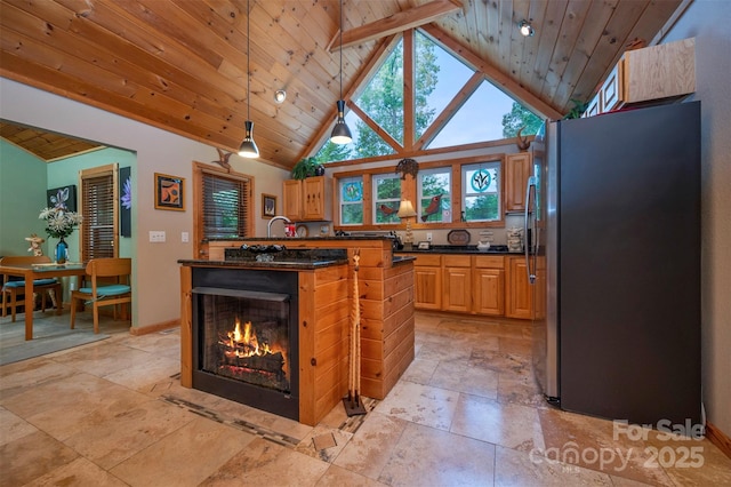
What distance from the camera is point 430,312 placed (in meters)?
4.25

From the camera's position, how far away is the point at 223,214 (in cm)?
448

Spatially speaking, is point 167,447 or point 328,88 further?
point 328,88

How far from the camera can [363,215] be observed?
5152 millimetres

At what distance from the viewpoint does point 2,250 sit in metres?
4.44

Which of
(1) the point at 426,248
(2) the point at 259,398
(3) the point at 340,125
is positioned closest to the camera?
(2) the point at 259,398

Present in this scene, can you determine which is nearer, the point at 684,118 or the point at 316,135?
the point at 684,118

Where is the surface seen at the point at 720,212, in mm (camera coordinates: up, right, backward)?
(164, 1852, -1512)

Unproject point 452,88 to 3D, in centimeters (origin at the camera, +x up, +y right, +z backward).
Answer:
(242, 137, -453)

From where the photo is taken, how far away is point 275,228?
214 inches

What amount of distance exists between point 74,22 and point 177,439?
336cm

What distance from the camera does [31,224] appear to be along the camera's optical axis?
4.73m

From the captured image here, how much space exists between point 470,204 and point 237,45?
369cm

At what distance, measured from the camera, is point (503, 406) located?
6.15 feet

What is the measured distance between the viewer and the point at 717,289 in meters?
1.53

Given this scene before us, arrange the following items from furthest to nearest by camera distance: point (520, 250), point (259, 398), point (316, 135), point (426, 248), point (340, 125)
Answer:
point (316, 135), point (426, 248), point (520, 250), point (340, 125), point (259, 398)

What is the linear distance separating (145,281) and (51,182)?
327 cm

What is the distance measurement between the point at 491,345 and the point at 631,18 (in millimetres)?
2954

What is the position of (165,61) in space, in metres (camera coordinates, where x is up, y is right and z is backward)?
(1.92, -2.11, -3.05)

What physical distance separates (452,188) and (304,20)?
3.01 metres

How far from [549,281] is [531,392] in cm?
83

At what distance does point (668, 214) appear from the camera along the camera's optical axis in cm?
162

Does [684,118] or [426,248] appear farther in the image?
[426,248]
